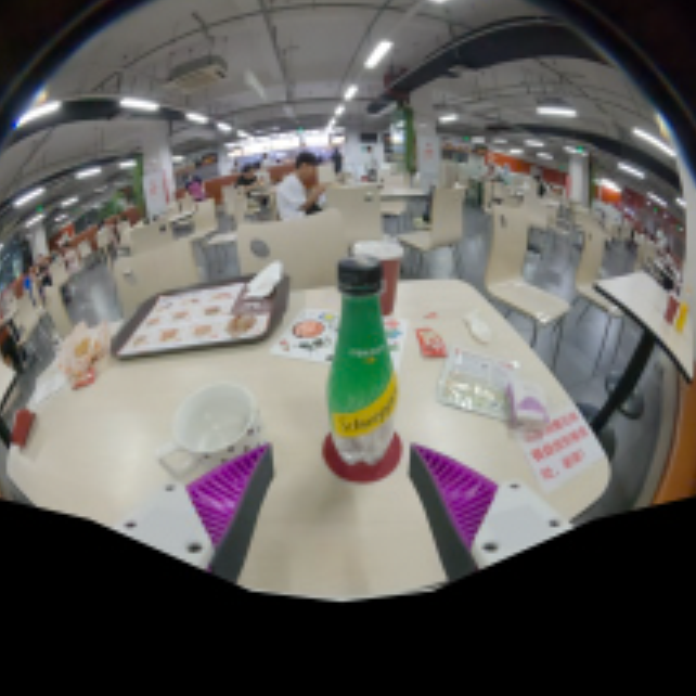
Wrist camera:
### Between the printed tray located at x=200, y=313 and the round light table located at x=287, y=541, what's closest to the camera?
The round light table.

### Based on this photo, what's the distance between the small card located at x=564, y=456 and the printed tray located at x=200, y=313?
27.9 inches.

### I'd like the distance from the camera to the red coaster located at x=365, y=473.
11.1 inches.

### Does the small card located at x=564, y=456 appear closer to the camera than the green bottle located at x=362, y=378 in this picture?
No.

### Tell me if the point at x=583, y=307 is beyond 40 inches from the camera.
Yes.

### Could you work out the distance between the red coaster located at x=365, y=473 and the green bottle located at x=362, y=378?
6.0 inches.

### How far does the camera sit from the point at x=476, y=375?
15.3 inches.

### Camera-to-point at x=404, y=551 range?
8.3 inches.

